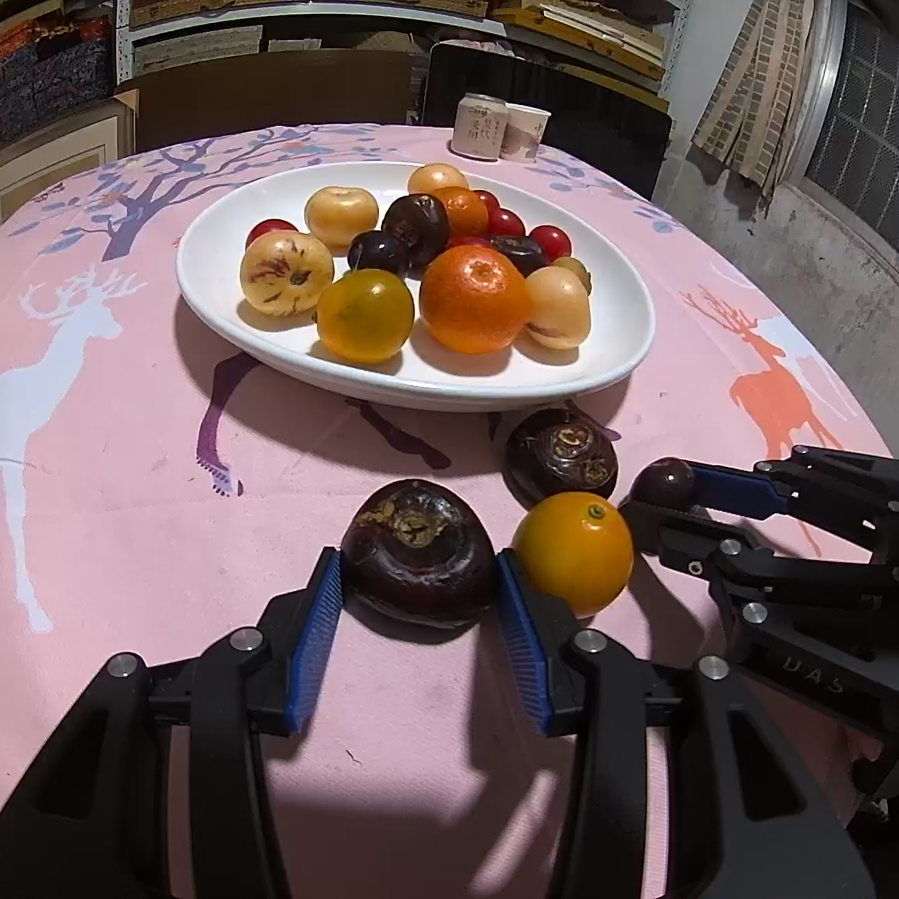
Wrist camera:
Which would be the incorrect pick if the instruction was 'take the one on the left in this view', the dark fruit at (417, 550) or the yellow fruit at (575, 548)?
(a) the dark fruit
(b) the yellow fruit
(b)
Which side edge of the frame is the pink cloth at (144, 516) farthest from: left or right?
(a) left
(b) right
(b)
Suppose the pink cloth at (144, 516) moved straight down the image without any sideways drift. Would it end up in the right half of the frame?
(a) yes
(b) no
(b)
